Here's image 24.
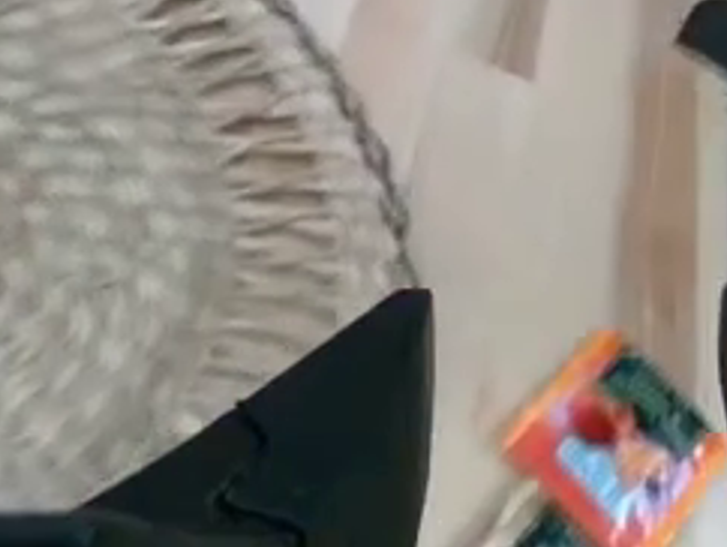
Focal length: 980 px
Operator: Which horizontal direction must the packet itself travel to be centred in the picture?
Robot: left
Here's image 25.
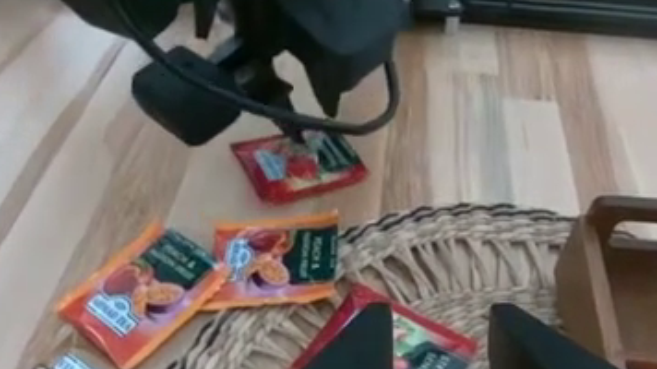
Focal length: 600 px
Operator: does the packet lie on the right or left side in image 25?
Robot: left
